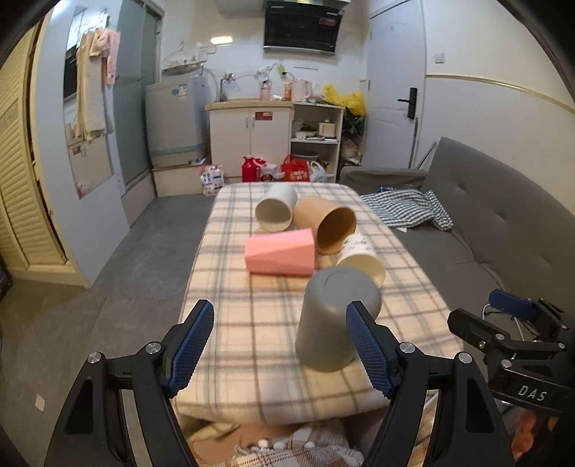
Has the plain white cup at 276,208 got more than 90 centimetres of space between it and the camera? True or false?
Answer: False
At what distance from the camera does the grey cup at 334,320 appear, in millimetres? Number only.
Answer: 157
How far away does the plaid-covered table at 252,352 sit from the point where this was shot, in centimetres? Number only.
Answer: 22.2
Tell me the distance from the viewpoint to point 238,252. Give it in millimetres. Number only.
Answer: 367
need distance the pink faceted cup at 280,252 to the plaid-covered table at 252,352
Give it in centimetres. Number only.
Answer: 13.6
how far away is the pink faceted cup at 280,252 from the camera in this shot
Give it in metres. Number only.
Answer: 0.296
